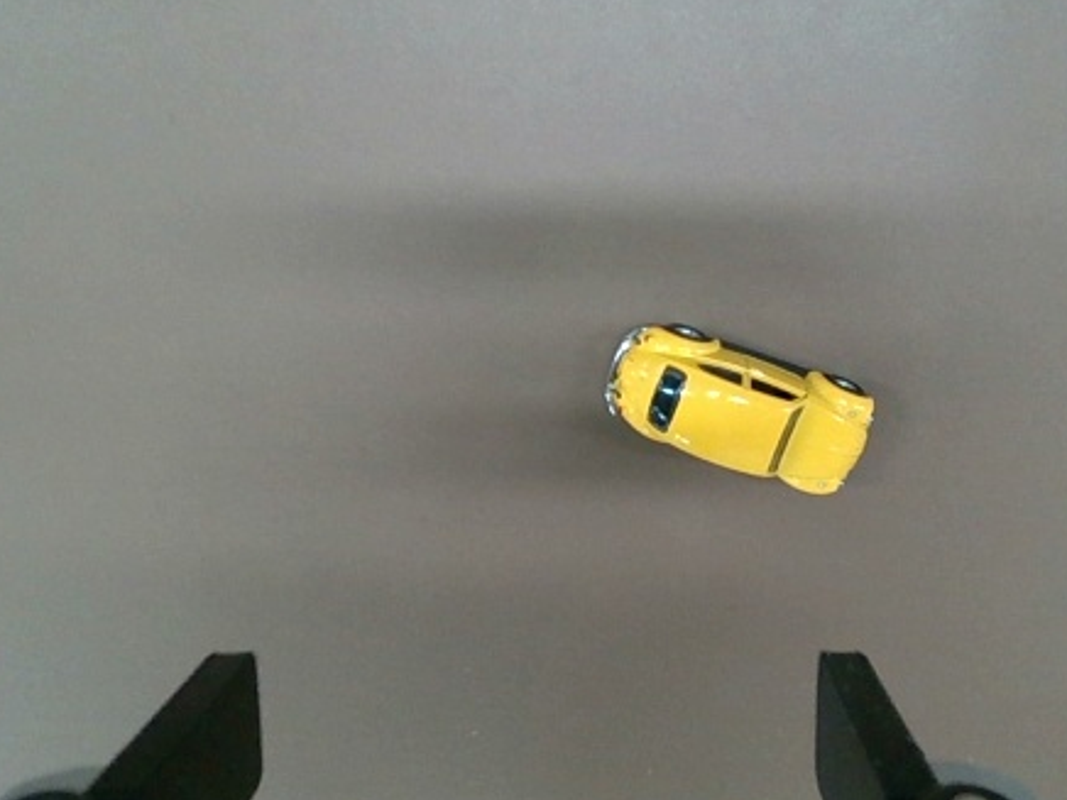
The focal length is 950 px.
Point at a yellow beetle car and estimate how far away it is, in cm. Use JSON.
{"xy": [747, 412], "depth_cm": 36.7}
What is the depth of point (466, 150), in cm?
38.4
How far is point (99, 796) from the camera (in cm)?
11.5
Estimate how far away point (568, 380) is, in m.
0.41
